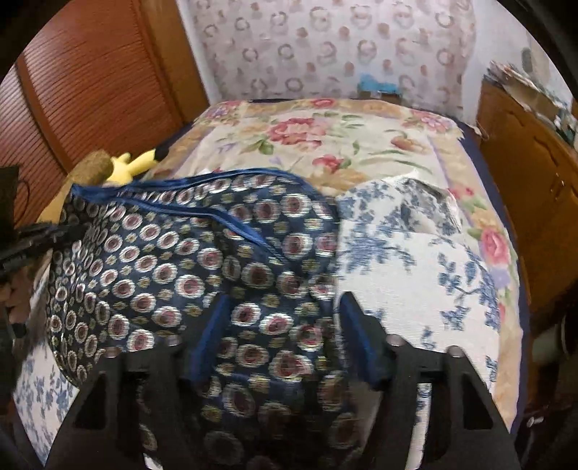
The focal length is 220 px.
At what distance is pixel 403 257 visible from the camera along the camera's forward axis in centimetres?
13.4

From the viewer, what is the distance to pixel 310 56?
1.286 metres

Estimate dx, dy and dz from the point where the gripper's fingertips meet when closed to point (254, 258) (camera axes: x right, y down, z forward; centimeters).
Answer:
(-1.9, -2.5, 0.7)

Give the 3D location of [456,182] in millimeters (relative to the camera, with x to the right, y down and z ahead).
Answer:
(543, -179, 526)

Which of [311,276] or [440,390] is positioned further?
[311,276]

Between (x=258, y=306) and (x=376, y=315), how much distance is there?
6.9 centimetres

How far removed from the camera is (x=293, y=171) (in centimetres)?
65.5

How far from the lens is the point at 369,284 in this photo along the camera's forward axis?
12.9 centimetres

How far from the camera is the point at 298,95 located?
1.605 metres

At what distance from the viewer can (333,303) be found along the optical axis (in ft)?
0.411

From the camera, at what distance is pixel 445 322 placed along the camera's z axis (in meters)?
0.101

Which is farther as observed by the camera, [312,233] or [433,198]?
[433,198]

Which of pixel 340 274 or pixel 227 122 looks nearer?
pixel 340 274

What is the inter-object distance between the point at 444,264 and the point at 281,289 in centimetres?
11.3

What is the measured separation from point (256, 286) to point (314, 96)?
190.7 centimetres

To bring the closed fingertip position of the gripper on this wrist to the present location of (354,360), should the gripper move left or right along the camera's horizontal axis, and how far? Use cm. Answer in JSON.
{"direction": "right", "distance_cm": 2.8}

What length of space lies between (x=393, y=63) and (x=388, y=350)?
1855 millimetres

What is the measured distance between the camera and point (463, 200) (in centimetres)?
47.6

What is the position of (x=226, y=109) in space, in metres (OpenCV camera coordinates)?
(-0.325, -0.754, 1.102)

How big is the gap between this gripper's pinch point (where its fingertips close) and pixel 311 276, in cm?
2.3

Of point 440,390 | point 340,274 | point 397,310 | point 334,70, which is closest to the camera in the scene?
point 440,390

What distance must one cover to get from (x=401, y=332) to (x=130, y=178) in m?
0.805

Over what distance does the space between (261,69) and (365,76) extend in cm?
86.0

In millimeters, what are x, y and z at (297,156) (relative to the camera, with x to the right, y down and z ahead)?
(49, -279, 710)

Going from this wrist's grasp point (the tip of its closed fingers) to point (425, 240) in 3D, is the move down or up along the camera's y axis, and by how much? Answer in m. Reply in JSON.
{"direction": "up", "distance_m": 0.036}

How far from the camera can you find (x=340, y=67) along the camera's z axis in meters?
1.290

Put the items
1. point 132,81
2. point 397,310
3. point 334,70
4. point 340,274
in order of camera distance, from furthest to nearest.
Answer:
point 334,70, point 132,81, point 340,274, point 397,310
